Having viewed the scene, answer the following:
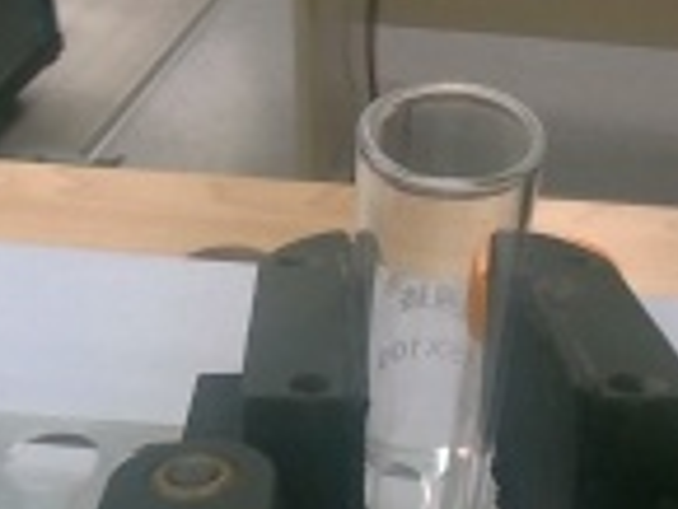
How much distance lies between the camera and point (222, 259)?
441mm

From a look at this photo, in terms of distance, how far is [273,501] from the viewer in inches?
2.81

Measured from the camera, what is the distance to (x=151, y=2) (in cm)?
258.1

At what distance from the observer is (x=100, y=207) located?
477mm

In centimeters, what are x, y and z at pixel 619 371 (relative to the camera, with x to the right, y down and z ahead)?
(2.3, 1.0, 8.1)

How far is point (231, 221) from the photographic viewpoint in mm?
465

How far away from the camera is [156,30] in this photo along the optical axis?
7.961 ft

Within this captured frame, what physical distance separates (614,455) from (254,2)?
2603 millimetres

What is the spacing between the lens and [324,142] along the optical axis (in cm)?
166.6

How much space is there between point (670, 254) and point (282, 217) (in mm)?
172

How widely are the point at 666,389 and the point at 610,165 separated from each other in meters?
1.857

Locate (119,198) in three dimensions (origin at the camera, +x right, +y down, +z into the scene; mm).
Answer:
(-103, -26, 484)

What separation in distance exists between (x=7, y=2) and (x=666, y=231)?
1.667 metres

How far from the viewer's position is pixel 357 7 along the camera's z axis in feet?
4.940
